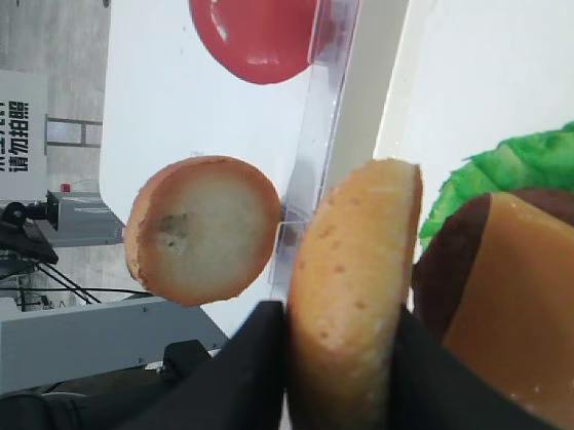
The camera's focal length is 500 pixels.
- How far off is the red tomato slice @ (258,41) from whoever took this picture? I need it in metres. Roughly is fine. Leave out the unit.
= 0.27
